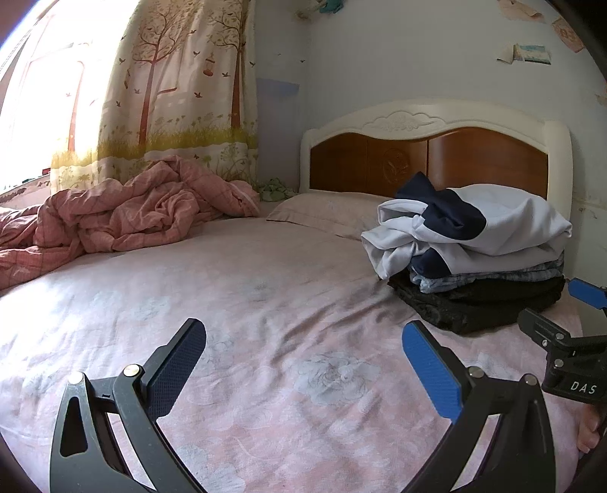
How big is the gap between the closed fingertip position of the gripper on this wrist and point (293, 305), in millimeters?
180

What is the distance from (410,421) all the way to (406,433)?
0.039 feet

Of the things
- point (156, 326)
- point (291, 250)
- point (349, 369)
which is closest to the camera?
point (349, 369)

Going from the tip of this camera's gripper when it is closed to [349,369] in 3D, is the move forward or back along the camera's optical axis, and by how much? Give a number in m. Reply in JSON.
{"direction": "forward", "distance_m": 0.059}

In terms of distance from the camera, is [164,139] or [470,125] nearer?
[470,125]

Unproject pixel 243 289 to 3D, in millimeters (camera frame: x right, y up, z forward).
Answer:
(-92, -56, 353)

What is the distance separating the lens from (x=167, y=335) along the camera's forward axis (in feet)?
0.753

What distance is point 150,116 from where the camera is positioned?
847 mm

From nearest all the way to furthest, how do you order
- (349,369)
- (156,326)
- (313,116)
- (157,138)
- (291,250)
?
(349,369)
(156,326)
(291,250)
(157,138)
(313,116)

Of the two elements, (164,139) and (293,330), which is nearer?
(293,330)

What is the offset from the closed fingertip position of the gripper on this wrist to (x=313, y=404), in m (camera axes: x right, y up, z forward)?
(0.009, -0.082, 0.022)

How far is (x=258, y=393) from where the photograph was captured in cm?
16.5

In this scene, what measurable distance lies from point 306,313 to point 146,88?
1.375m

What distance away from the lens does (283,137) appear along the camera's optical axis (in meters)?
1.312

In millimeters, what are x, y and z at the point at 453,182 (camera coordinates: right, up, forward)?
(535, 253, 675)

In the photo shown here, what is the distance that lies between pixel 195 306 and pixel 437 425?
1.023 feet

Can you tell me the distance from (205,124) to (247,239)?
2.465 feet

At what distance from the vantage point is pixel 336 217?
66.9cm

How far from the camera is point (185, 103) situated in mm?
843

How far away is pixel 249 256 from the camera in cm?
49.5

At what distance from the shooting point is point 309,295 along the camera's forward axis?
1.089 ft

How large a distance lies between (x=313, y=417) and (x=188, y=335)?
114 millimetres

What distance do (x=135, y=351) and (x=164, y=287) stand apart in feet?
0.555

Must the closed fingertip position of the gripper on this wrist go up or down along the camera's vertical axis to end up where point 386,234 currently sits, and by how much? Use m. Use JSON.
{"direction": "up", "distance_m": 0.060}

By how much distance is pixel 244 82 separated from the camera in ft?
3.240

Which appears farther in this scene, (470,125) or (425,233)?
(470,125)

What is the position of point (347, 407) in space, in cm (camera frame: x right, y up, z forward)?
(3.4, -11.8, 14.7)
